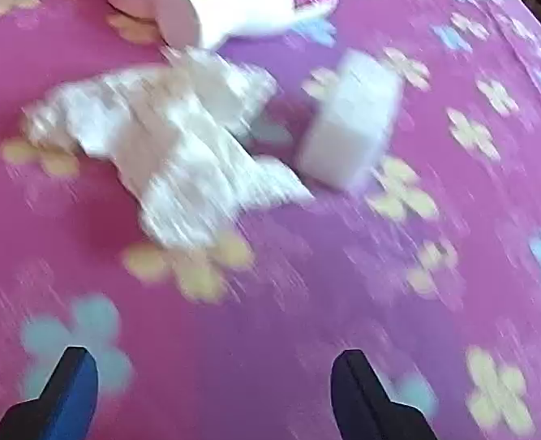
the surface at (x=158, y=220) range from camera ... 16.5 centimeters
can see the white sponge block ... Yes
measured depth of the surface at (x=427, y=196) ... 23.9 centimeters
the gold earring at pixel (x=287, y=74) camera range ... Gold earring not visible
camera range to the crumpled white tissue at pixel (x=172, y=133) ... 17.8 centimeters
